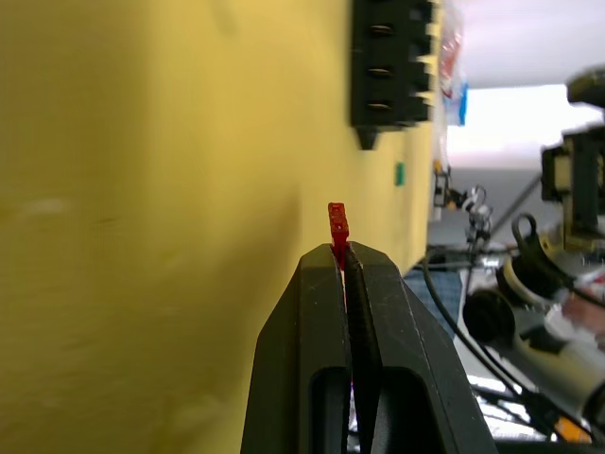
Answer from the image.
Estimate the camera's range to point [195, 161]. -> Estimated at 8.1 cm.
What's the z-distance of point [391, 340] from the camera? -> 6.1 cm.
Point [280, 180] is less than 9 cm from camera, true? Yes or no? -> no
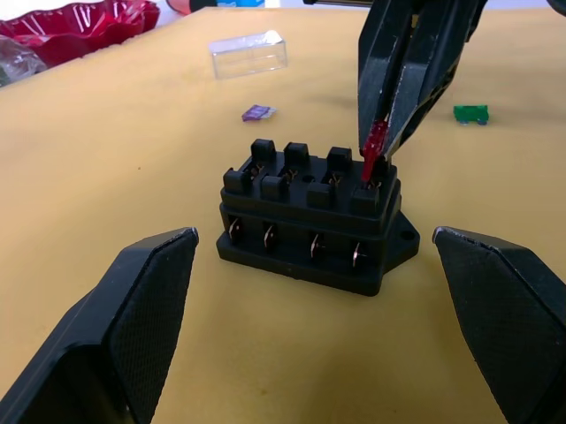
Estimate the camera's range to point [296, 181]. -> Estimated at 13.3 cm.
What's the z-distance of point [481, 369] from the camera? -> 7.6 cm.
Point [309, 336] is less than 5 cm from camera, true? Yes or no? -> no
